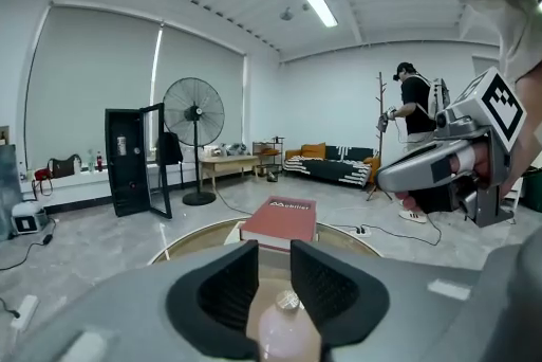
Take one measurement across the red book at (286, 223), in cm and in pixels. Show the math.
Physical size ~ 17.0 cm
Edges: (248, 220), (315, 227)
Apparent size = sqrt((315 - 248)**2 + (227 - 220)**2) = 67 px
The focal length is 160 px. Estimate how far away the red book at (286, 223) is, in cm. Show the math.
Depth = focal length * physical size / apparent size = 160 * 17.0 / 67 = 40.6 cm
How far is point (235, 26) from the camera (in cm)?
239.8
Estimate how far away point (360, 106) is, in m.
2.722
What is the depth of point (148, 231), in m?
1.081
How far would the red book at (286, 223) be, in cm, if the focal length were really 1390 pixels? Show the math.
Depth = focal length * physical size / apparent size = 1390 * 17.0 / 67 = 352.7 cm
